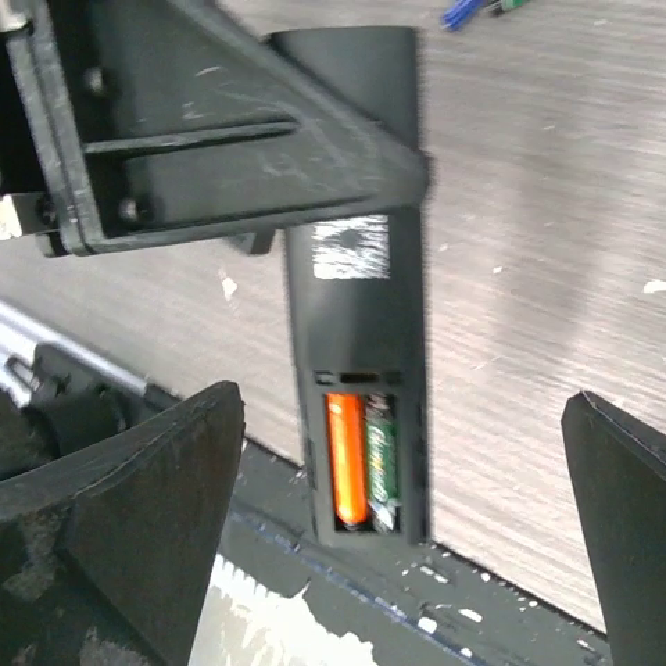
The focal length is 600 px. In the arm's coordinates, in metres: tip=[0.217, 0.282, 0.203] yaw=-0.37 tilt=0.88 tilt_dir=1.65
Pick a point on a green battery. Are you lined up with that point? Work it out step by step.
Green battery: pixel (379, 408)
Where the gripper would land if lowered straight down: (577, 331)
Gap right in the image ≈ -0.018 m
Gap up in the image ≈ -0.008 m
Image right, in the arm's axes = (cos(yaw), sin(yaw)) = (cos(-0.37), sin(-0.37)) = (0.932, -0.362)
Image up, in the arm's axes = (-sin(yaw), cos(yaw)) = (0.362, 0.932)
Move = gap right × image right + gap up × image up = -0.018 × (0.932, -0.362) + (-0.008) × (0.362, 0.932) = (-0.020, -0.001) m
Target = tip + move = (0.217, 0.282) + (-0.020, -0.001) = (0.197, 0.281) m
Distance to move = √((-0.020)² + (-0.001)²) = 0.02002 m
Lined up (within 0.02 m)? 0.02002 ≥ 0.02, so no
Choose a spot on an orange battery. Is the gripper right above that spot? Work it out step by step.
Orange battery: pixel (347, 440)
Where the gripper would land if lowered straight down: (577, 331)
Gap right in the image ≈ -0.026 m
Gap up in the image ≈ -0.018 m
Image right, in the arm's axes = (cos(yaw), sin(yaw)) = (cos(-0.37), sin(-0.37)) = (0.932, -0.362)
Image up, in the arm's axes = (-sin(yaw), cos(yaw)) = (0.362, 0.932)
Move = gap right × image right + gap up × image up = -0.026 × (0.932, -0.362) + (-0.018) × (0.362, 0.932) = (-0.031, -0.007) m
Target = tip + move = (0.217, 0.282) + (-0.031, -0.007) = (0.186, 0.275) m
Distance to move = √((-0.031)² + (-0.007)²) = 0.032 m
Lined up (within 0.02 m)? 0.032 ≥ 0.02, so no
